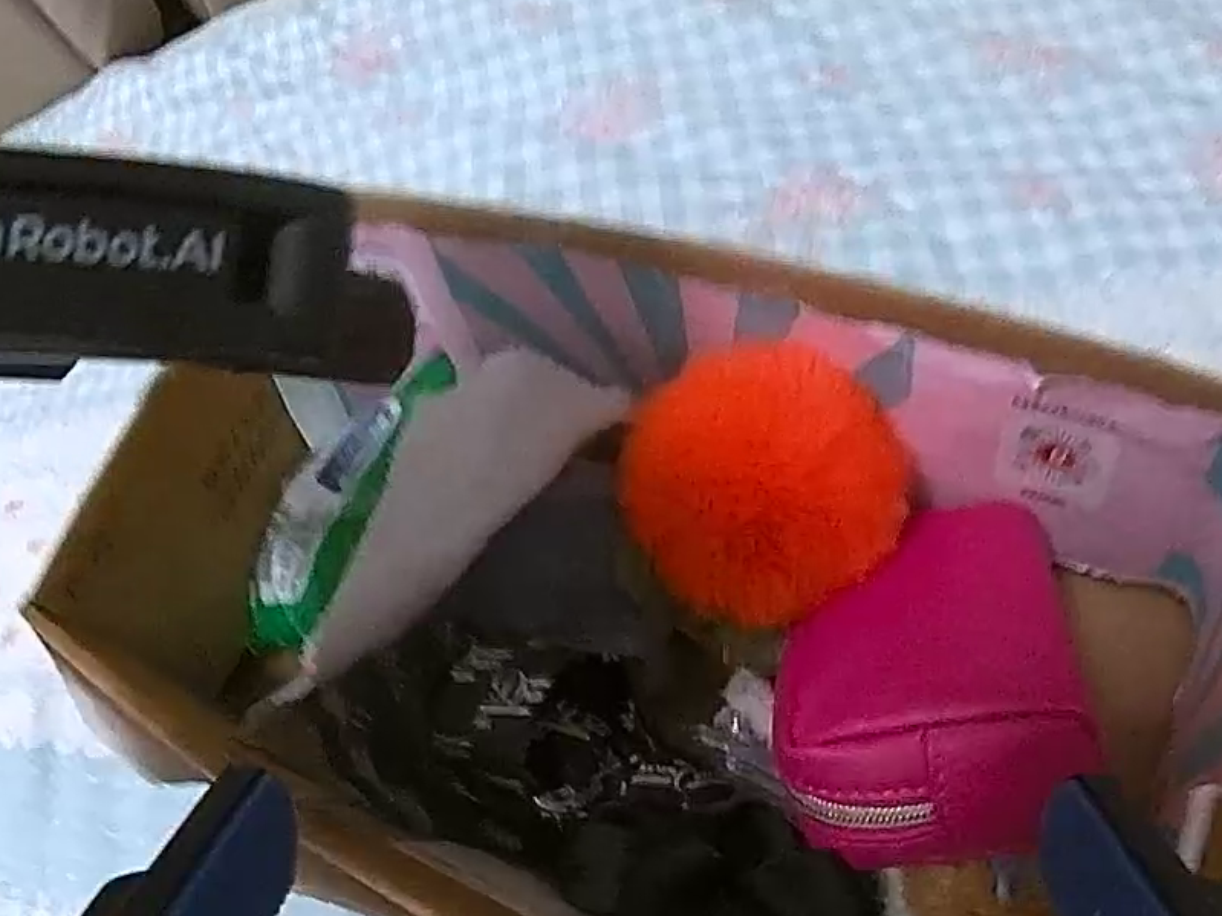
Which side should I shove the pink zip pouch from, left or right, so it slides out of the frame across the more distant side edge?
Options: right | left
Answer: right
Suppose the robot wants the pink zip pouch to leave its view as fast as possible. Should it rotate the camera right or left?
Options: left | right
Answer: left
